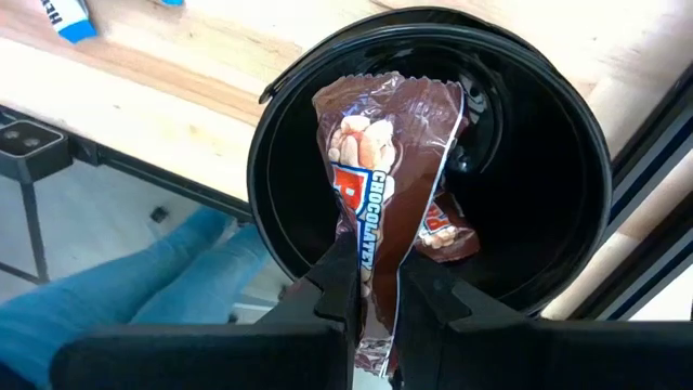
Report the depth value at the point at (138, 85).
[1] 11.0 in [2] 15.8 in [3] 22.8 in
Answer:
1
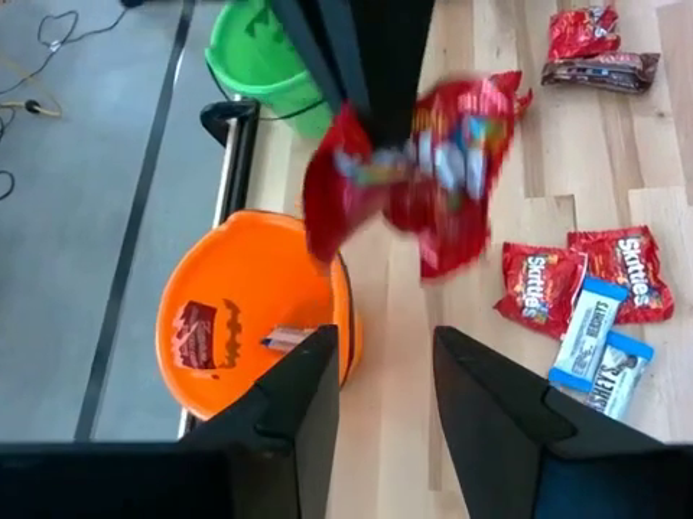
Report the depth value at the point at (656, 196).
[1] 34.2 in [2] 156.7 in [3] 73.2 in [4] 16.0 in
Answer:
4
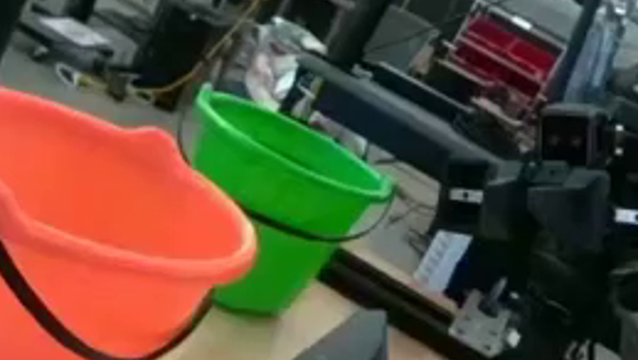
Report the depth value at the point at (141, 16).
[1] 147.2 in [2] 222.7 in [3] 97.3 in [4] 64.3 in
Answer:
2
